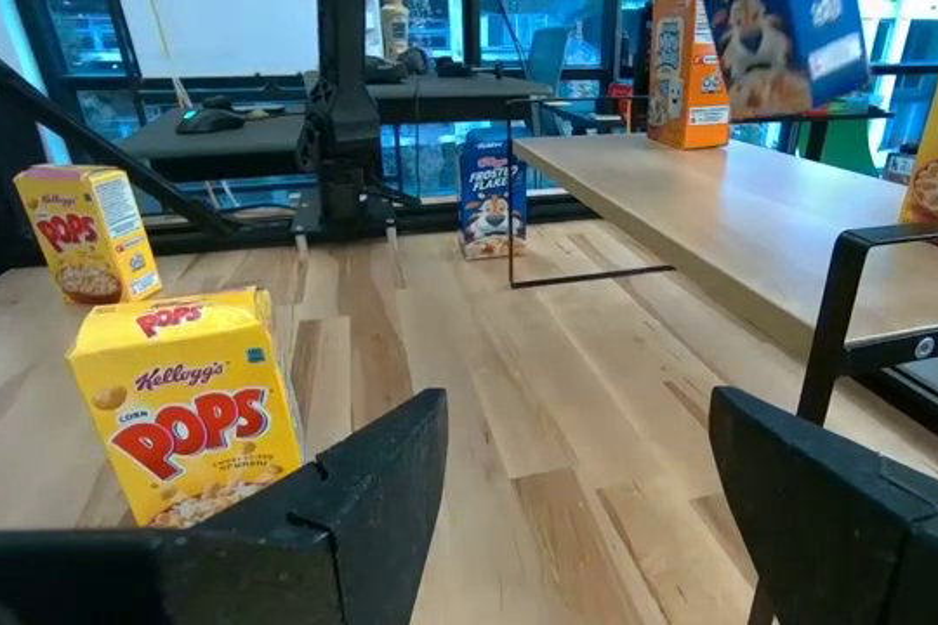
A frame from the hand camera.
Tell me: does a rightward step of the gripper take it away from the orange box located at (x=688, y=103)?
No.

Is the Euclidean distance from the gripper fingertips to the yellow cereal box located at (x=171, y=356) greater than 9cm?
Yes.

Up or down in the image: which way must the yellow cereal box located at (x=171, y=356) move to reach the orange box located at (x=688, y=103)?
Up.

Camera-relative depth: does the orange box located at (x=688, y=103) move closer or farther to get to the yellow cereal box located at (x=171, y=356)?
Closer.

